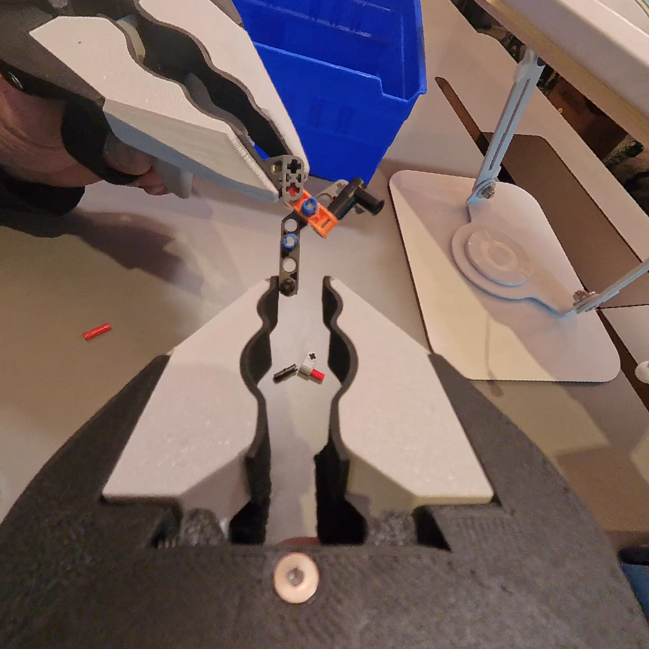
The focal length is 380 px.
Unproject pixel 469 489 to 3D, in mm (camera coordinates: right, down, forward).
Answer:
(24, 28, 67)

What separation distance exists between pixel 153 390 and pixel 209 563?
4.1 centimetres

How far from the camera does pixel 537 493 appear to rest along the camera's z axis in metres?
0.067

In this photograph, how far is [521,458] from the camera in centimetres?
7.3

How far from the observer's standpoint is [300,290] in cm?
28.7

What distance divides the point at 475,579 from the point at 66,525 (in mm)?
60

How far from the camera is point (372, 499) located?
72mm

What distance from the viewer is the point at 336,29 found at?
41.1cm

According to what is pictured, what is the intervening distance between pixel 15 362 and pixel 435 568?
25.2 cm

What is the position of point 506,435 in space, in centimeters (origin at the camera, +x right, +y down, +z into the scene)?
(3.5, 2.2, 7.7)

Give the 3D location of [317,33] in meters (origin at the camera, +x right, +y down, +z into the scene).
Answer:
(-0.009, -0.324, 0.415)

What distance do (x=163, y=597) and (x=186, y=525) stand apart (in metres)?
0.011

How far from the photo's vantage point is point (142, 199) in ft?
0.961

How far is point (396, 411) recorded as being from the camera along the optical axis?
3.17 inches

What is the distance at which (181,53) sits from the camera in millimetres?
144

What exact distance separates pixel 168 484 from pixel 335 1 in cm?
49.4

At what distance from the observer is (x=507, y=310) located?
325 millimetres
